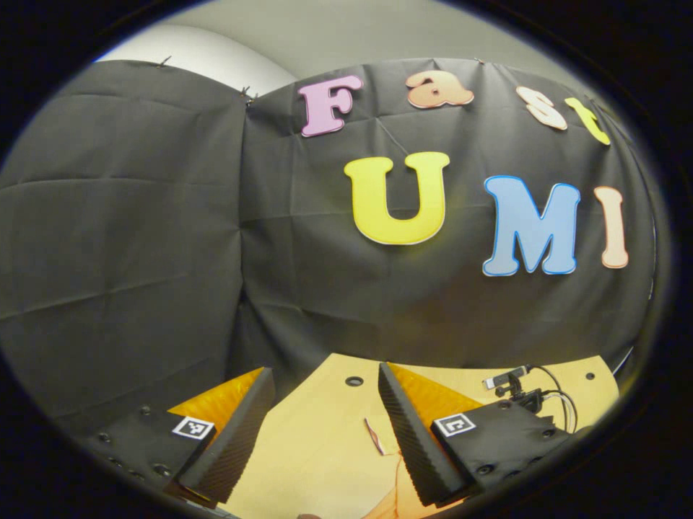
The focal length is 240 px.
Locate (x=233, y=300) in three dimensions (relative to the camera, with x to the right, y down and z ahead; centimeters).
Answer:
(-49.1, 20.2, 90.8)

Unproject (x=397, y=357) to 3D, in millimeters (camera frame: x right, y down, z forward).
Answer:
(188, 394, 741)

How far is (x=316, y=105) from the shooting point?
775 mm

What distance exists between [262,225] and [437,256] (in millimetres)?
669

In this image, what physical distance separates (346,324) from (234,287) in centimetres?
52.0

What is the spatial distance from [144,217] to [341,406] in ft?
2.965

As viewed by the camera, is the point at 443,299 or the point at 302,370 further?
the point at 302,370

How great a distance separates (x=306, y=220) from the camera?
81.6 cm

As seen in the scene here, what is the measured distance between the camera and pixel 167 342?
22.82 inches

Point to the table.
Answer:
(324,447)

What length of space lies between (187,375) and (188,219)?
69.1cm

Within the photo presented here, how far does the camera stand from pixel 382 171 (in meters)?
0.710

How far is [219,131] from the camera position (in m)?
0.791

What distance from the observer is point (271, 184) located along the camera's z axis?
2.823 ft

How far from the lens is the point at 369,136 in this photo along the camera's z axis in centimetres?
70.8

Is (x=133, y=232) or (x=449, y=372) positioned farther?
(x=449, y=372)

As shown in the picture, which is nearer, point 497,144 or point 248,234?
point 497,144

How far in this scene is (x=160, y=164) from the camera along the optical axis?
557 mm
